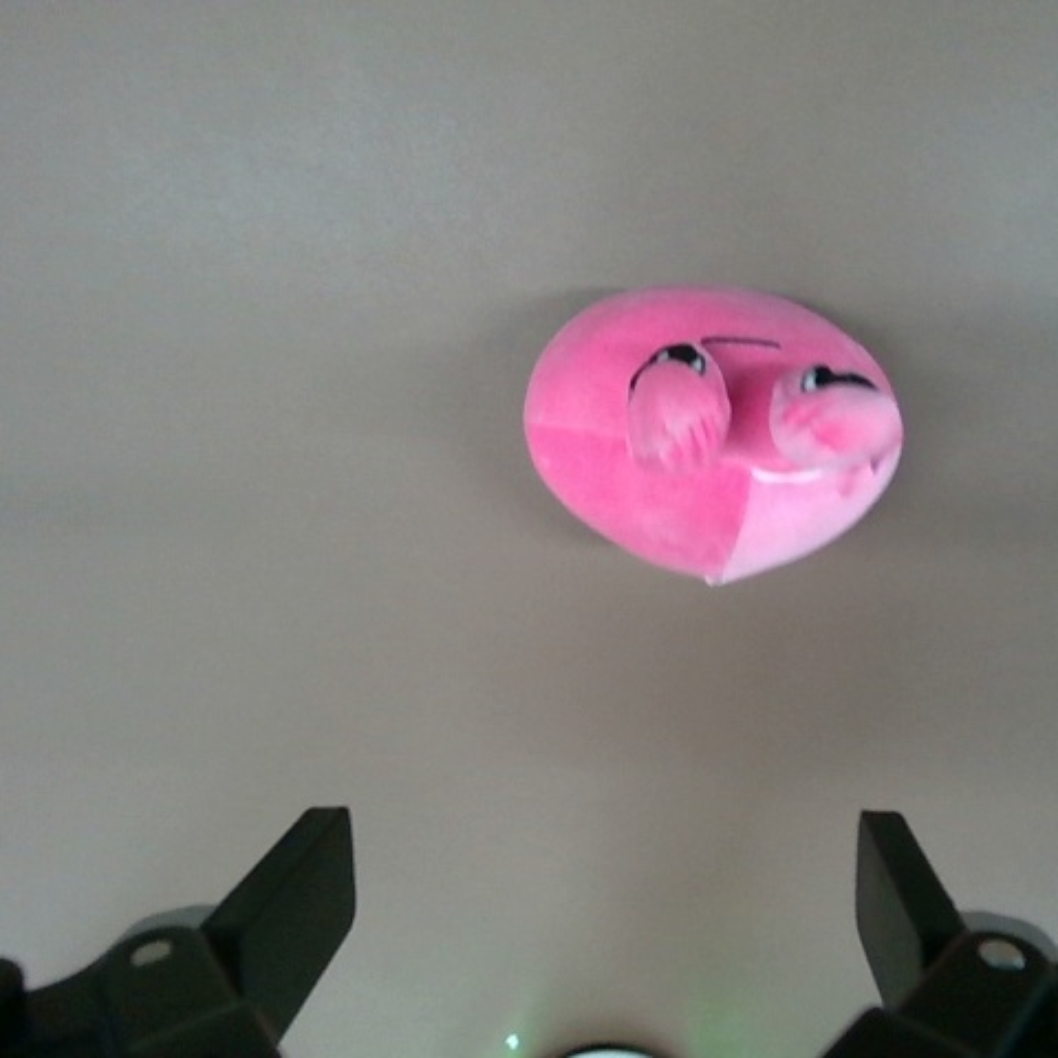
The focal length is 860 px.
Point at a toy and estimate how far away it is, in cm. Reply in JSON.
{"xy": [713, 428], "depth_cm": 32.4}
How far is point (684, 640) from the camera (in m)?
0.557
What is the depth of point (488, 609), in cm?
54.6
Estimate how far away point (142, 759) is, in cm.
57.1
